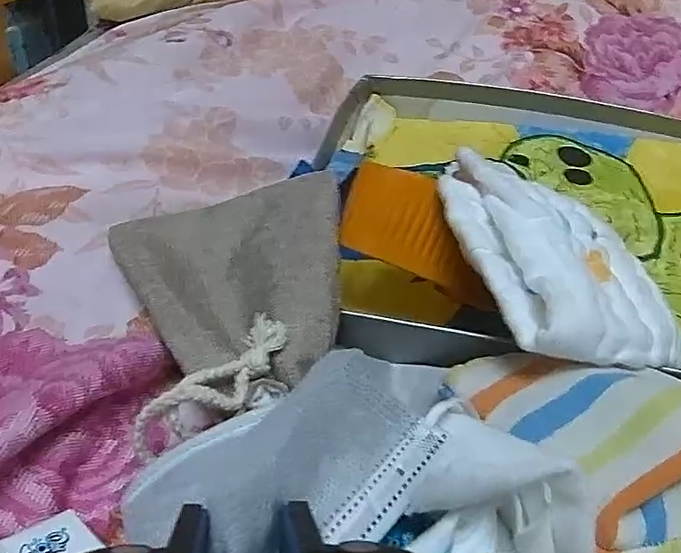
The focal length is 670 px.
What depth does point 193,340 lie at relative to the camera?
0.259 meters

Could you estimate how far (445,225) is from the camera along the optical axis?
0.289 m

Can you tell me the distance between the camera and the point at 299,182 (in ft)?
1.022

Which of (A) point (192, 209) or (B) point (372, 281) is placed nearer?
(B) point (372, 281)

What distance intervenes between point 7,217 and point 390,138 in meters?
0.268

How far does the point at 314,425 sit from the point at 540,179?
0.311 metres

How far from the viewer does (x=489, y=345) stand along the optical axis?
27.7 centimetres

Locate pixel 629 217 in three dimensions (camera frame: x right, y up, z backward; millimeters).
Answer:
(185, 41, -400)

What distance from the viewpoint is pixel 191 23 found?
48.5 centimetres

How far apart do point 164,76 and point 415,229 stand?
0.220 metres

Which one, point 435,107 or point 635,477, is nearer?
point 635,477

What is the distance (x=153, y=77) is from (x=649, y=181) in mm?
337

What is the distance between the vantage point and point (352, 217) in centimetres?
29.6

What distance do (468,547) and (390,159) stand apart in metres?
0.315

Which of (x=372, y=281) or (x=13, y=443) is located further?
(x=372, y=281)

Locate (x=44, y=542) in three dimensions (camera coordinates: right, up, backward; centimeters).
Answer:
(-9.6, -8.7, -19.2)

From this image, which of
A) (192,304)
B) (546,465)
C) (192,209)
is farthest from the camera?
(192,209)

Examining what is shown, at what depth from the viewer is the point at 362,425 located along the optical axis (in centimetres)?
18.1

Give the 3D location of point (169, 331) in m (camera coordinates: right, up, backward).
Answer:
(-0.068, -0.021, -0.261)

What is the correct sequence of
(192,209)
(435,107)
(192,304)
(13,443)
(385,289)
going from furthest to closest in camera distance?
(435,107) > (192,209) > (385,289) > (192,304) > (13,443)

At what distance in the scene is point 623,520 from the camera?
0.191 meters

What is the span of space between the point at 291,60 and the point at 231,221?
233 millimetres

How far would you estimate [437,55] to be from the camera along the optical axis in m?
0.522
